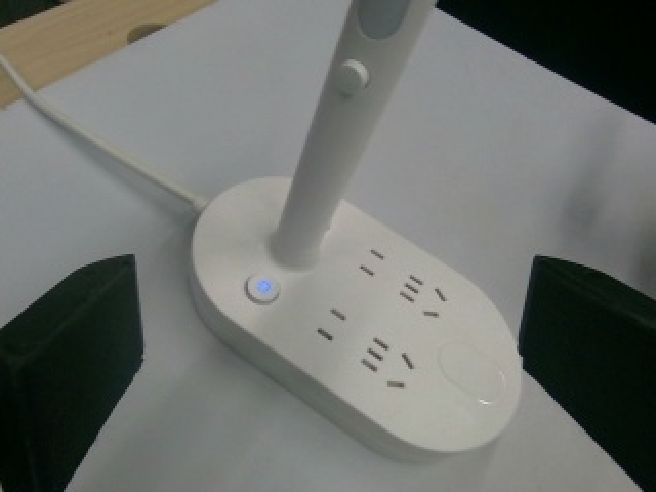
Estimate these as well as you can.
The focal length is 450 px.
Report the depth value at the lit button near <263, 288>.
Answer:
21 cm
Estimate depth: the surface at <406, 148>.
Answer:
34 cm
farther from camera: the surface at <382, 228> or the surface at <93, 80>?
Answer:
the surface at <93, 80>
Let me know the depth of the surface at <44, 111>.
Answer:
26 cm
